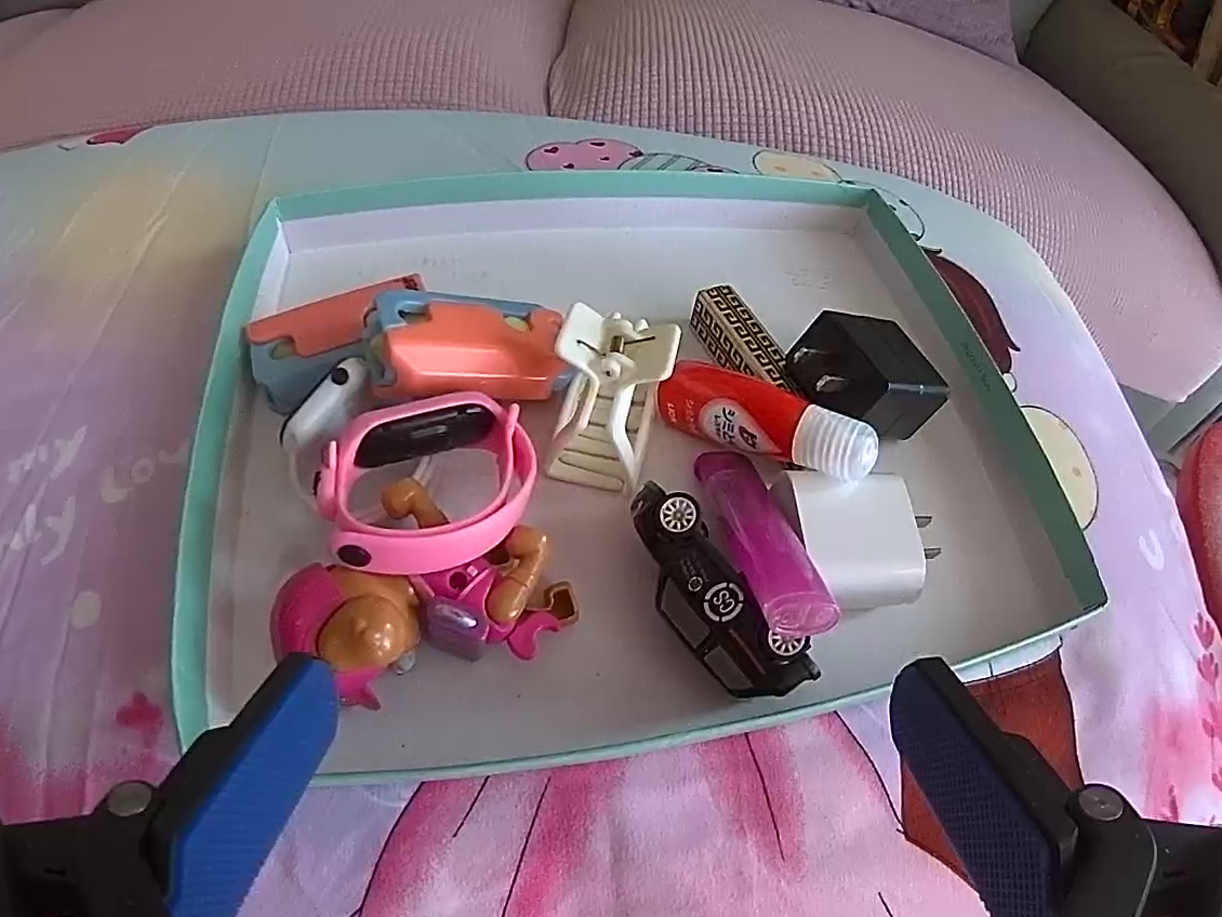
If you swept your eyes down from the top edge of the picture, which of the black toy car or the red glue bottle located at x=718, y=406 would you come to first?
The red glue bottle
To keep a napkin apart from the white charger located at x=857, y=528, which side of the photo, right or left, should it be placed on?
Left
Treating the image as a 2D array with row 0 at the bottom, is the red glue bottle located at x=718, y=406 in a higher-numbered row than the black toy car?
Yes
Is the strip of image to the left of the white charger narrower than the strip to its right?
No
